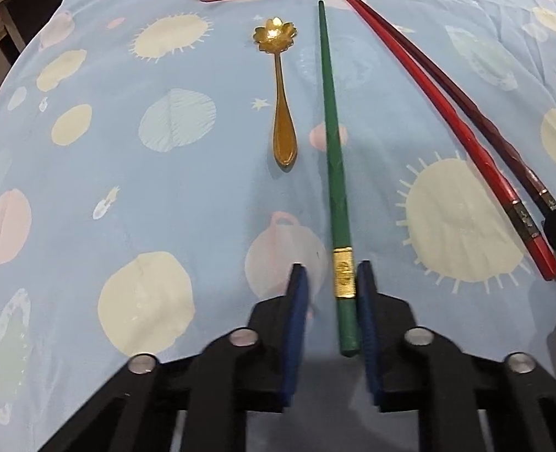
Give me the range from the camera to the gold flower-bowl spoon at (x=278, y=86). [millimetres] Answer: 181
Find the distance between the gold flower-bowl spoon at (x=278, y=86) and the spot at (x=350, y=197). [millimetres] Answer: 83
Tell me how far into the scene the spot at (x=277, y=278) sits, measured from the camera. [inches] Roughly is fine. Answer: 5
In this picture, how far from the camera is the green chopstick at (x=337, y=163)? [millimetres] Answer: 150
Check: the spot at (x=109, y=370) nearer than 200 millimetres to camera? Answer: Yep.
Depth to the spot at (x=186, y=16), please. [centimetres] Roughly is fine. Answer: 23
